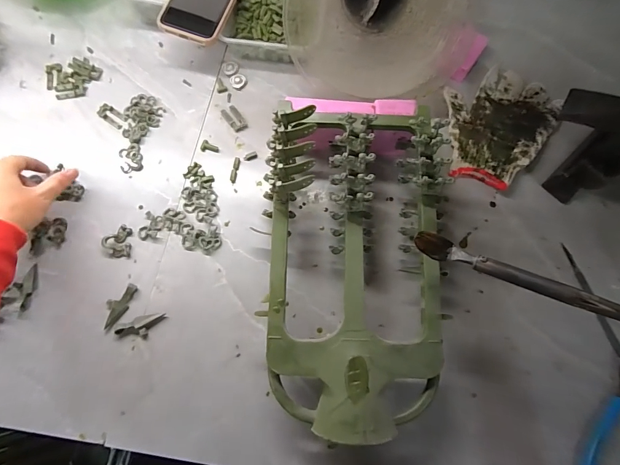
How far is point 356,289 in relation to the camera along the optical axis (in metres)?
0.361

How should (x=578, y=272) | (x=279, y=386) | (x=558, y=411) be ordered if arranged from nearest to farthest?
(x=279, y=386) < (x=558, y=411) < (x=578, y=272)

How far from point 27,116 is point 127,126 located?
14.4cm

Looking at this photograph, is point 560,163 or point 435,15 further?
point 560,163

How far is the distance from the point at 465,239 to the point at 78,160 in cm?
52.0

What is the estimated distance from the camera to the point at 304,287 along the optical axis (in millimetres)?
426

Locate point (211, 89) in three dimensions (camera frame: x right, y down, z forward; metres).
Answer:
(-0.142, -0.207, 0.515)

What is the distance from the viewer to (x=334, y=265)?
1.431 feet

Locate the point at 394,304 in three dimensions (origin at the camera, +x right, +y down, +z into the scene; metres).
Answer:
(0.100, 0.086, 0.417)

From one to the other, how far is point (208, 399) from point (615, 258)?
52.3 centimetres

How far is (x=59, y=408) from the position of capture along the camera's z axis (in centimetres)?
38.4

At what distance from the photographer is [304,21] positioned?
42.4 cm

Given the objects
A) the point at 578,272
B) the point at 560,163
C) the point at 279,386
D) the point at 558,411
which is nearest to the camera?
the point at 279,386

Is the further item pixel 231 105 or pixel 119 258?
pixel 231 105

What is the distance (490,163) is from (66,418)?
23.31 inches

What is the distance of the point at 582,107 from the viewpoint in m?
0.436

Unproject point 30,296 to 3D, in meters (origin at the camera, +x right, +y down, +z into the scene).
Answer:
(-0.327, 0.076, 0.418)

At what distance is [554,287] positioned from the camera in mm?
286

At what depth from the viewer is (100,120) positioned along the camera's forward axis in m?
0.495

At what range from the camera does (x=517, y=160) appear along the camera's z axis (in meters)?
0.474

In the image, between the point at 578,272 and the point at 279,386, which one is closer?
the point at 279,386

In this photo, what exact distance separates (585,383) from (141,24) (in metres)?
0.766

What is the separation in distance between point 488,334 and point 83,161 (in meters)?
0.560
